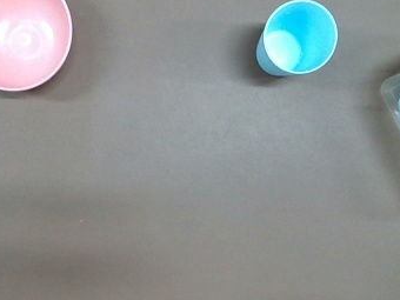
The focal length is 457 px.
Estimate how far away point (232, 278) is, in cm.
57.2
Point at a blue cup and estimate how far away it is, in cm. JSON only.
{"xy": [300, 37], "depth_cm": 53.0}
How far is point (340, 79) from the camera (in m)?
0.544
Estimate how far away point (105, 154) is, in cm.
56.3
